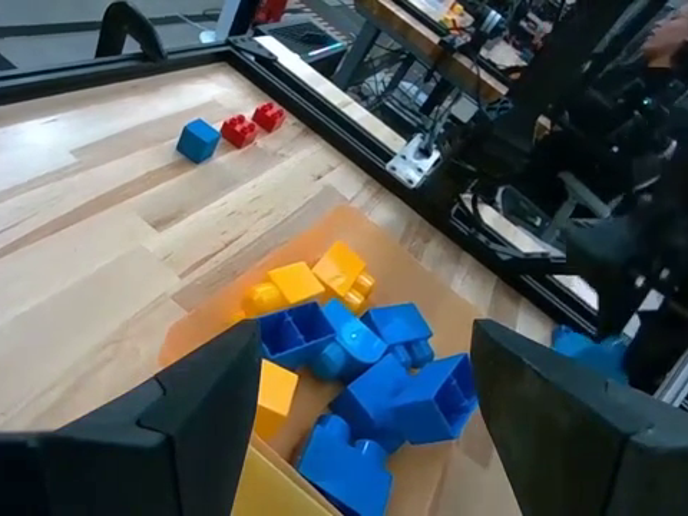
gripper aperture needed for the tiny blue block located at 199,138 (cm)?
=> 3.5 centimetres
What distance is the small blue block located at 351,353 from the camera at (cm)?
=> 37.5 centimetres
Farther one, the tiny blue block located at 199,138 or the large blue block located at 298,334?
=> the tiny blue block
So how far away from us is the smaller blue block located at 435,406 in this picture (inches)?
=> 11.8 inches
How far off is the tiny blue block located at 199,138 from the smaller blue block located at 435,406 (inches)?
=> 13.5 inches
